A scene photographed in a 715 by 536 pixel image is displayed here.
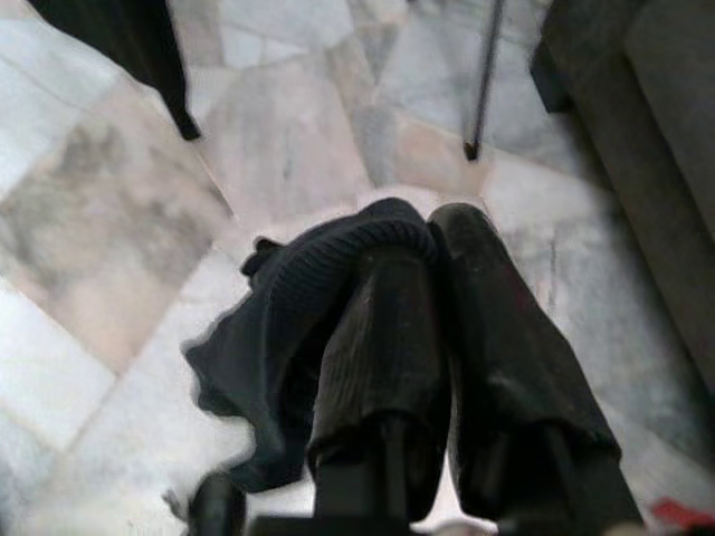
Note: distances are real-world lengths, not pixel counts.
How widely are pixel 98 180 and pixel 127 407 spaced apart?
1.200 feet

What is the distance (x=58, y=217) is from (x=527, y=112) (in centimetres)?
87.5

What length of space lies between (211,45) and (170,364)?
603 millimetres

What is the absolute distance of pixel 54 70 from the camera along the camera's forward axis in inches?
31.31

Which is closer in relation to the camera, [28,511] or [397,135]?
[28,511]

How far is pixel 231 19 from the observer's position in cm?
89.4

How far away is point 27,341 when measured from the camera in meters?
0.638

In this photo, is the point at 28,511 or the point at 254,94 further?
the point at 254,94

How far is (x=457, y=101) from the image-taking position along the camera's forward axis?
902 mm

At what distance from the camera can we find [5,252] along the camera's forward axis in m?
0.673

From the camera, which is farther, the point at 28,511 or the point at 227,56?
the point at 227,56

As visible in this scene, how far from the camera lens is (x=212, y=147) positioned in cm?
78.3

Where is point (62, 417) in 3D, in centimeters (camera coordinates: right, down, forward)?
(-40.6, 21.1, 61.3)

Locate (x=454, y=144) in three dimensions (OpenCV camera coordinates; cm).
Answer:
(18.1, -22.5, 86.4)

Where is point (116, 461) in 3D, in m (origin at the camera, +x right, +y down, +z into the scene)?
(-0.326, 0.268, 0.604)

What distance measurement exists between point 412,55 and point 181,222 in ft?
1.877

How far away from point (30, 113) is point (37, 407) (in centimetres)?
48.6

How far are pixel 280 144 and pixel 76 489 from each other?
59.9 centimetres

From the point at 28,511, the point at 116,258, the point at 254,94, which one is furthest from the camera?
the point at 254,94

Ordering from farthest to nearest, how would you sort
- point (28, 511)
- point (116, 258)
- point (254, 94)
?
point (254, 94) > point (116, 258) > point (28, 511)

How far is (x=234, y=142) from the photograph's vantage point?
2.606 ft

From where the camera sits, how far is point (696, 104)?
0.564m

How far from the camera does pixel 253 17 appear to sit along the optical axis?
0.903 meters
